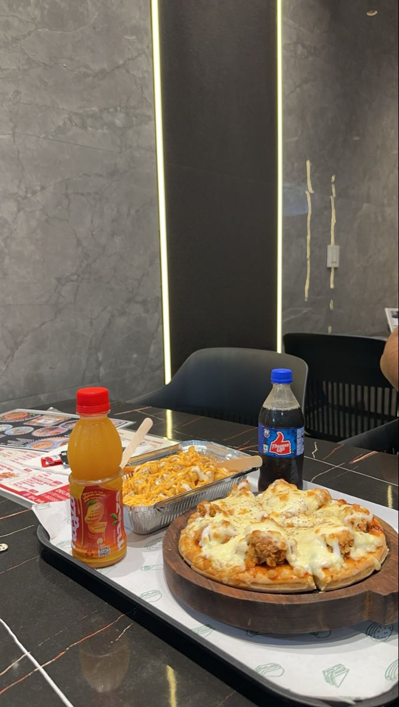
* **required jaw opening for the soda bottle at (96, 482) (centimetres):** 5.0
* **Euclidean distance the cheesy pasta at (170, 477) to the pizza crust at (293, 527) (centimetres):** 21.2
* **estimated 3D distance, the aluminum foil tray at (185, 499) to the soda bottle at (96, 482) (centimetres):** 11.2
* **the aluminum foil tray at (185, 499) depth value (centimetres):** 74.0
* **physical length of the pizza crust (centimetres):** 17.6
